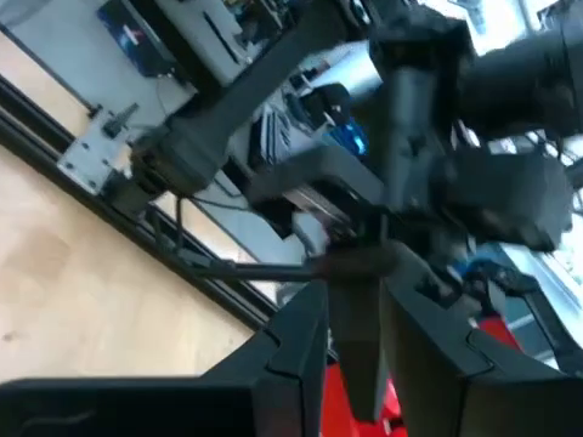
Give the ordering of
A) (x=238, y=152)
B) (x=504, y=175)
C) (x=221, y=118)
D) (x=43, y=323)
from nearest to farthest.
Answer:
(x=504, y=175) < (x=43, y=323) < (x=221, y=118) < (x=238, y=152)

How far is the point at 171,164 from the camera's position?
0.460 meters

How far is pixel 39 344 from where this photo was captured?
13.78 inches

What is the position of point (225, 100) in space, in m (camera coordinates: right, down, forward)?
(-0.078, -0.140, 0.472)

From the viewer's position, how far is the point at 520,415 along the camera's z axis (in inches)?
1.67

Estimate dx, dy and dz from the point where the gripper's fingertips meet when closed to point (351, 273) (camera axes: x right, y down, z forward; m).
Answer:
(0.013, 0.006, 0.080)

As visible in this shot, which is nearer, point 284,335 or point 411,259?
point 284,335

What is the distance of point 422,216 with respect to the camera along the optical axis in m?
0.194

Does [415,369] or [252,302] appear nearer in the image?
[415,369]

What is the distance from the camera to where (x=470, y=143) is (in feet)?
0.756

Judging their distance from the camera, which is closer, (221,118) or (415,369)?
(415,369)

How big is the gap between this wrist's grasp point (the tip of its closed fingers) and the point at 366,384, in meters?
0.087

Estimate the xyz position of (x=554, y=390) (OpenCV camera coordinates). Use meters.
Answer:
(0.026, 0.017, 0.037)

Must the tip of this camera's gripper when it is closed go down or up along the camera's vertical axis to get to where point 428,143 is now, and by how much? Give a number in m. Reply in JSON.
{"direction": "up", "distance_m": 0.062}

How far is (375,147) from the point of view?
228mm

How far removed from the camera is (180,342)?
1.613ft

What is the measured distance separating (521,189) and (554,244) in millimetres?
29

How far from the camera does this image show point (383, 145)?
22.4 centimetres

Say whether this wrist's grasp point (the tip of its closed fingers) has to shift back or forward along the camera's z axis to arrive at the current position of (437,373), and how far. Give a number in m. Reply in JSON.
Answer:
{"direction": "back", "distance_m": 0.043}

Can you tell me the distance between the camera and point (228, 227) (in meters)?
0.768

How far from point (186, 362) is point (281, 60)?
38.5 centimetres

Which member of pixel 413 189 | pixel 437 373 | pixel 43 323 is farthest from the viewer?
pixel 43 323

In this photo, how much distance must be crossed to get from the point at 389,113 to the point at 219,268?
1.292 ft

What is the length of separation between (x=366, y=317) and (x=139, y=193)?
0.396m

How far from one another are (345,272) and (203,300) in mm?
429

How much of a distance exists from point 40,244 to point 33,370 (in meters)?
0.130

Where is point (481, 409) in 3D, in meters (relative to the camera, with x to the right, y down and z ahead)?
(0.026, 0.026, 0.051)
